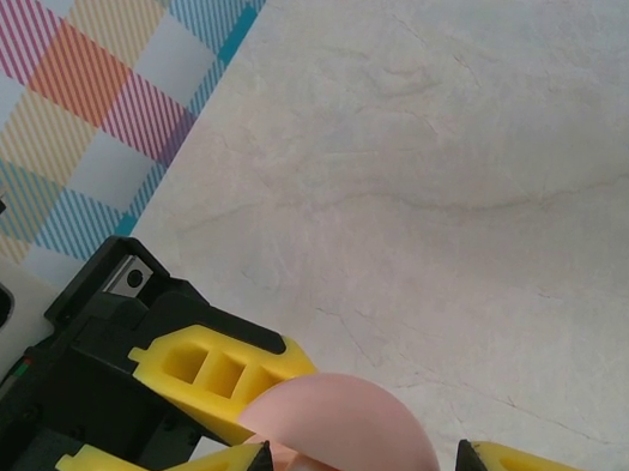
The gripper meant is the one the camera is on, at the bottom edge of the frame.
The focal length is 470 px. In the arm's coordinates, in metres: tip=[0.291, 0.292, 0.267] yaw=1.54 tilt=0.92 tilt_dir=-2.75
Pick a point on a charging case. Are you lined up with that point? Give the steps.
Charging case: pixel (339, 420)
Where the gripper would land, going straight down: (363, 466)
Error right in the image ≈ -0.002 m
Error up in the image ≈ 0.009 m
Image right, in the arm's axes = (cos(yaw), sin(yaw)) = (cos(1.54), sin(1.54)) = (0.031, 1.000)
Image up, in the arm's axes = (-sin(yaw), cos(yaw)) = (-1.000, 0.031)
Move = error right · image right + error up · image up = -0.002 · (0.031, 1.000) + 0.009 · (-1.000, 0.031) = (-0.009, -0.002) m
Target = tip + move = (0.291, 0.292) + (-0.009, -0.002) = (0.282, 0.290) m
Length of the move = √((-0.009)² + (-0.002)²) = 0.009 m
Lined up (within 0.02 m)? 0.009 < 0.02, so yes
